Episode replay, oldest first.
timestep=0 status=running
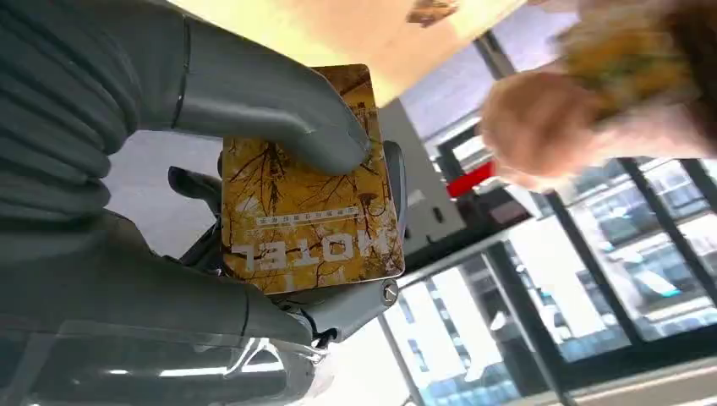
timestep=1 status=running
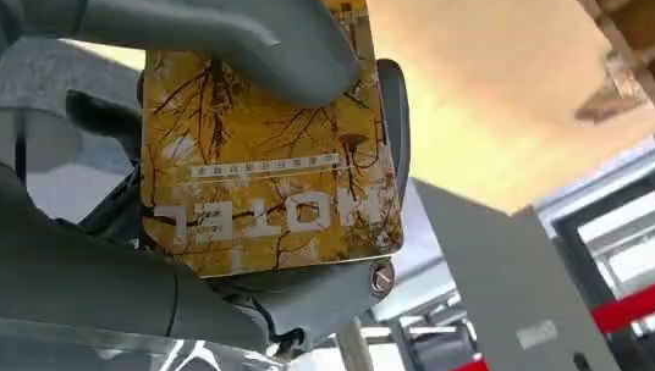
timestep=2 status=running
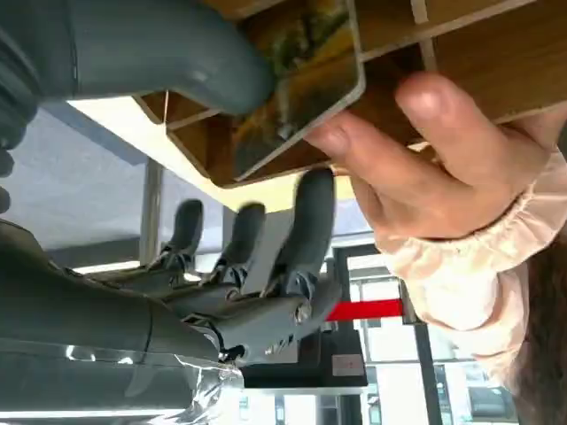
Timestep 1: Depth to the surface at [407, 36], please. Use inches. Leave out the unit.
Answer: 11.2
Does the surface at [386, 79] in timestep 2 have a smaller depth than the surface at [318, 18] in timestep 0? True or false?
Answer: True.
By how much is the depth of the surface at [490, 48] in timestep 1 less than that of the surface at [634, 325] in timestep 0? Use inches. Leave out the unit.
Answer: 96.8
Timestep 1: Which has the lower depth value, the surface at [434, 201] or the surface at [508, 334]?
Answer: surface at [508, 334]
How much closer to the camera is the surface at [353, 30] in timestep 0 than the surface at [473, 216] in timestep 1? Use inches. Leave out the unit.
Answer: 25.4
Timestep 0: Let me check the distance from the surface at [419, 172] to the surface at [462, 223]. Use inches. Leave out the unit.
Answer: 7.4
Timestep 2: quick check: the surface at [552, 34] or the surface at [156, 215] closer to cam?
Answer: surface at [552, 34]
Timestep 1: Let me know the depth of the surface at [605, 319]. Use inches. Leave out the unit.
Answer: 39.9
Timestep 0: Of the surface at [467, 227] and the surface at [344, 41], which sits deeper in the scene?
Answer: surface at [467, 227]
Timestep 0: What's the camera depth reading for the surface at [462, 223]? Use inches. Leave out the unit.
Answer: 37.2
